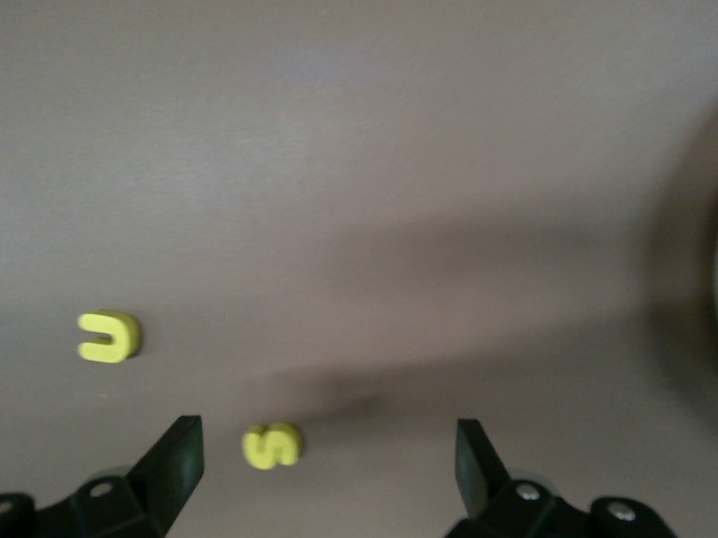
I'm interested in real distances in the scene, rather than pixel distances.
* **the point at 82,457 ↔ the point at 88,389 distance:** 39 mm
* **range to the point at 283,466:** 214 mm
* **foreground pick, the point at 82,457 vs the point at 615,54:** the point at 615,54
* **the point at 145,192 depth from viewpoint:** 197 mm
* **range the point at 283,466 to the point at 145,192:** 147 mm
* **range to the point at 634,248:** 182 mm
